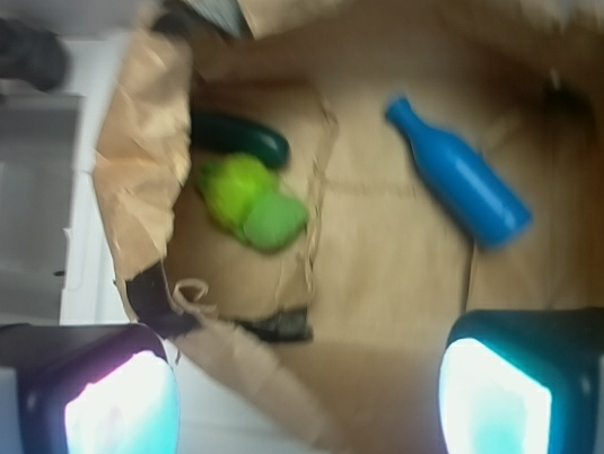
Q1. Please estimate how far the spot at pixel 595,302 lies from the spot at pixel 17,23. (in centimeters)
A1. 42.6 centimeters

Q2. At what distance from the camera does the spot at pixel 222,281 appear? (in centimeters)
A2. 24.3 centimeters

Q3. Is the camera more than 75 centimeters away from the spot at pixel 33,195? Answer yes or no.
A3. No

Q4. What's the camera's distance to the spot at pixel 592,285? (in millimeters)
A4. 224 millimeters

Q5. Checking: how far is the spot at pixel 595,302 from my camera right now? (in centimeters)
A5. 22.1 centimeters

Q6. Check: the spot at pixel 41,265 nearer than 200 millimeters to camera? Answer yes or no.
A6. No

